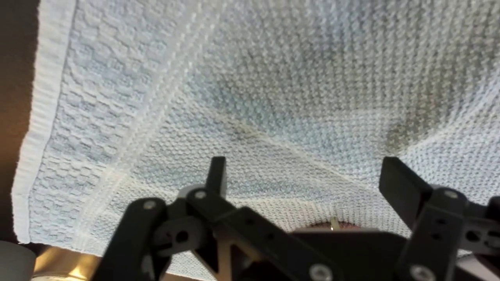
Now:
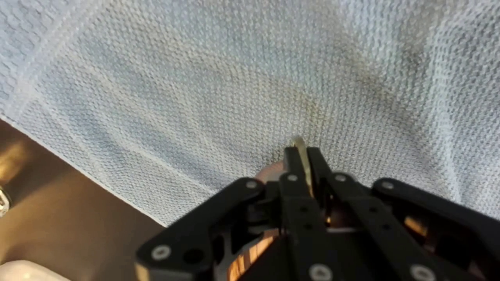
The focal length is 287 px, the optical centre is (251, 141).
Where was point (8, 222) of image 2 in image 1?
out of view
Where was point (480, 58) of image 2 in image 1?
[457, 153]
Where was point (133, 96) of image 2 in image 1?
hidden
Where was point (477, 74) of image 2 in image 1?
[459, 162]
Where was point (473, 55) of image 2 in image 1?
[449, 152]
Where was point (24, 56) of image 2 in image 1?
[74, 220]
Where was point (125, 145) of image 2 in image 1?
hidden
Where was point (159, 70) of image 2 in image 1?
hidden
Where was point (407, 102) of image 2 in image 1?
hidden
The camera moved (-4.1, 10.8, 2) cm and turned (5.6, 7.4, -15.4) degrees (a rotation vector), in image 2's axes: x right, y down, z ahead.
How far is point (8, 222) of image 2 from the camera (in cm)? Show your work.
In image 1: out of view, so can't triangulate
Estimated depth ≈ 39.8 cm
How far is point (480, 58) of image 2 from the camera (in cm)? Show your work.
In image 1: (457, 153)
Lens distortion: small
With the camera's turn undone = (457, 153) rotated by (-5.6, -7.4, 15.4) degrees = (395, 226)
Disparity in y = 226 - 58 = 168 px
Pixels from centre = 226 - 141 = 85 px
Depth = (focal length · move down - pixels from centre · move ahead) / disparity = (287 · 10.8 - 85 · 2) / 168 = (3099.6 - 170) / 168 = 2929.6 / 168 = 17.4 cm
